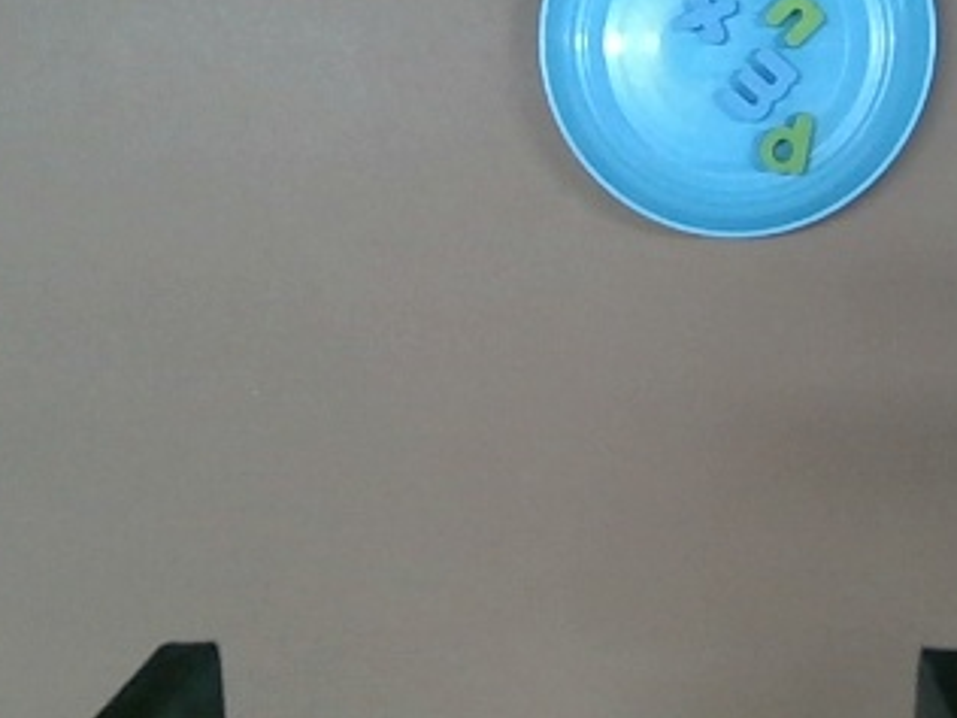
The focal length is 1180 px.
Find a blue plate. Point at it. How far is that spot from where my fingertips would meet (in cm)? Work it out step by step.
Where the fingertips would meet: pixel (568, 714), depth: about 16.4 cm
Blue plate: pixel (737, 22), depth: about 60.8 cm
Ahead = object depth - fingertip depth = 60.8 - 16.4 = 44.4 cm
Right of the fingertips: about 5.9 cm
Down from the fingertips: about -19.0 cm
Distance = sqrt(ahead^2 + right^2 + down^2) = sqrt(44.4^2 + 5.9^2 + (-19.0)^2) = 48.7 cm
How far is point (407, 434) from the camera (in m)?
0.65
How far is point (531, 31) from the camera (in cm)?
61.9
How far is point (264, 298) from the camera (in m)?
0.64
